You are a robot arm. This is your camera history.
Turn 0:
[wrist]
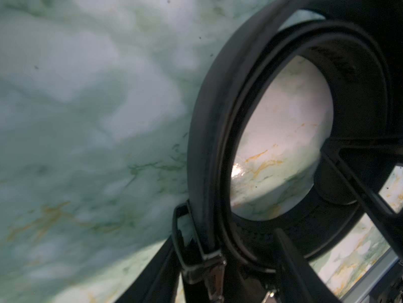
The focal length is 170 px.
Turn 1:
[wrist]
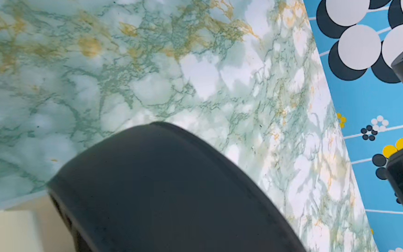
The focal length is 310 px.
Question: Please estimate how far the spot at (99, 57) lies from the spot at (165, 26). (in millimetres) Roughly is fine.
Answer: The spot at (165, 26) lies at a distance from the spot at (99, 57) of about 74 millimetres.

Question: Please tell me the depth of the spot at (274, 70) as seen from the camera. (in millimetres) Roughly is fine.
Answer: The estimated depth of the spot at (274, 70) from the camera is 413 millimetres.

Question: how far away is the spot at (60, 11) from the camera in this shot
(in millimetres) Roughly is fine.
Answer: The distance between the camera and the spot at (60, 11) comes out to 221 millimetres.

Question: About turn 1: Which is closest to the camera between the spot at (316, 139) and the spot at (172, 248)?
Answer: The nearer to the camera, of the spot at (316, 139) and the spot at (172, 248), is the spot at (172, 248).

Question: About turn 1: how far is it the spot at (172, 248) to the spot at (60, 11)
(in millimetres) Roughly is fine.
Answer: The real-world distance between the spot at (172, 248) and the spot at (60, 11) is approximately 197 millimetres.

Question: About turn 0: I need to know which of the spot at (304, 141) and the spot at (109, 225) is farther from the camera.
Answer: Given the spot at (304, 141) and the spot at (109, 225), the farther one from the lens is the spot at (304, 141).

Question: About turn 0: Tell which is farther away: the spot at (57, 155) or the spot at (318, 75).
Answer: Checking the spot at (57, 155) against the spot at (318, 75), the farther from the camera turns out to be the spot at (318, 75).

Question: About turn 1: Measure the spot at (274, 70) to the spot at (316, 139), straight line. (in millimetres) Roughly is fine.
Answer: The distance from the spot at (274, 70) to the spot at (316, 139) is 137 millimetres.

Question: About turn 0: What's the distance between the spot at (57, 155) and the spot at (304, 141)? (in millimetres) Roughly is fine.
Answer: The distance separating the spot at (57, 155) and the spot at (304, 141) is roughly 143 millimetres.

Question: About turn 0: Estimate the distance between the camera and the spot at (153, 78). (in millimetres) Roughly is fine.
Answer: Measured from the camera, the spot at (153, 78) is 81 millimetres away.

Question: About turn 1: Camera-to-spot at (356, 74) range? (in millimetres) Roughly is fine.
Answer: The z-distance from the camera to the spot at (356, 74) is 542 millimetres.

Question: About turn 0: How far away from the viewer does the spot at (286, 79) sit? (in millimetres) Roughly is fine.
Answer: The camera is separated from the spot at (286, 79) by 99 millimetres.

